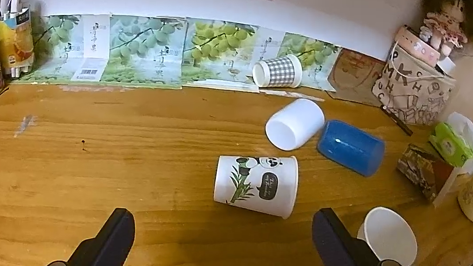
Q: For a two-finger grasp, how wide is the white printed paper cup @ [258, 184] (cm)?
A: approximately 5.6 centimetres
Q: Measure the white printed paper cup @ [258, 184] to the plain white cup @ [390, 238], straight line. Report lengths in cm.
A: approximately 15.2 centimetres
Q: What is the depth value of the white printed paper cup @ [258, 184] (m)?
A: approximately 0.272 metres
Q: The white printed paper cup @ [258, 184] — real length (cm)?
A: approximately 8.4 centimetres
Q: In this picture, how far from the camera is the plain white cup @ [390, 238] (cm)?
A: approximately 22.1 centimetres
